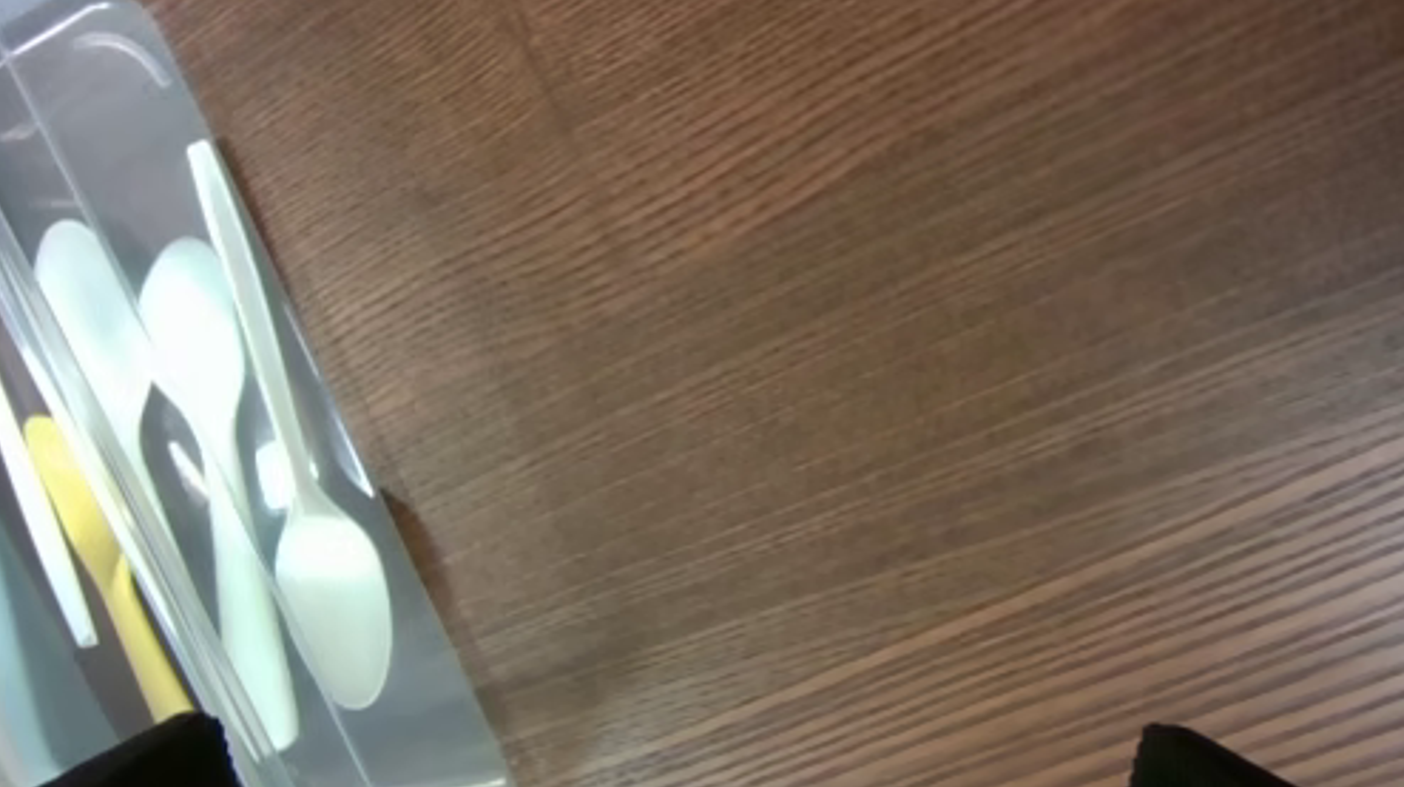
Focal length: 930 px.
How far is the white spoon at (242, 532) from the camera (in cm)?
28.9
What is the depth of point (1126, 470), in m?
0.236
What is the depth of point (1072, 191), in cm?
22.4
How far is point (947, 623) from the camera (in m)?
0.253
